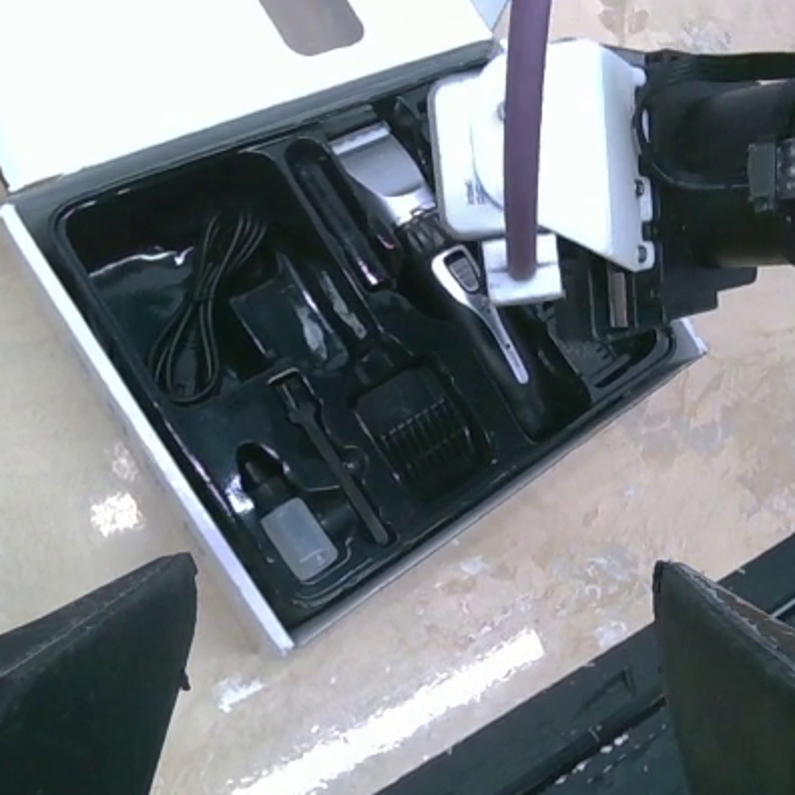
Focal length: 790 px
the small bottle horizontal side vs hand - left
